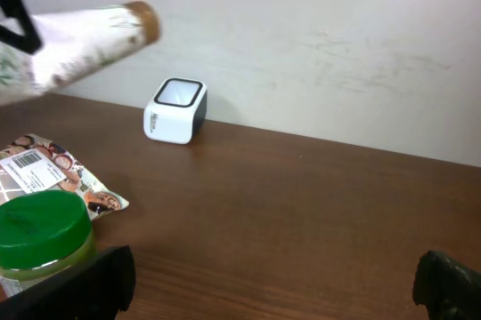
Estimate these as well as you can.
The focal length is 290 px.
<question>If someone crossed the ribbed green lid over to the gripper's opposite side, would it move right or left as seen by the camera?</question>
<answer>Right</answer>
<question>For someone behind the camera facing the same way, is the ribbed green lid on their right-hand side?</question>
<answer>No</answer>
